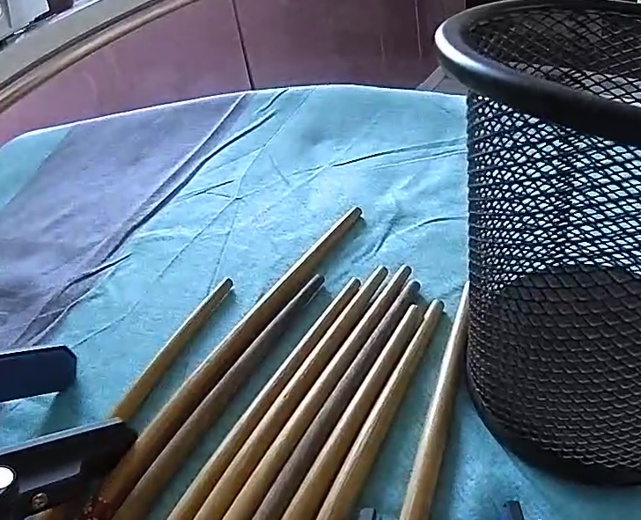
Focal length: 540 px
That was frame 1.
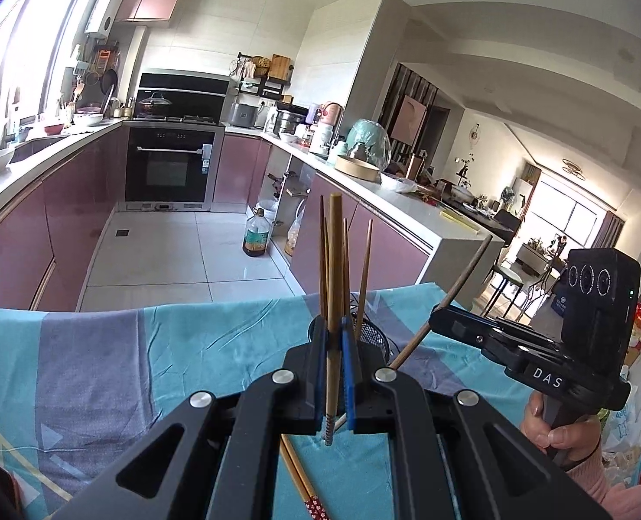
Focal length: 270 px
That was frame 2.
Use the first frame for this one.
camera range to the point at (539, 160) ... 8.0 cm
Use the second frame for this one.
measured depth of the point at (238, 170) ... 214.6 cm
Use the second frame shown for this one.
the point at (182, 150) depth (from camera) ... 179.6 cm
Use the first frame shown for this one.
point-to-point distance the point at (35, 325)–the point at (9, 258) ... 8.4 cm
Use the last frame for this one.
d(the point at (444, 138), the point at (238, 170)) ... 341.5 cm
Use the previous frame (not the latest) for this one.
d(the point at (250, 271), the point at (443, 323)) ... 7.8 cm
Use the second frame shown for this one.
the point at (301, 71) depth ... 211.4 cm
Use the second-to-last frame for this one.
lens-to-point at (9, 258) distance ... 27.3 cm
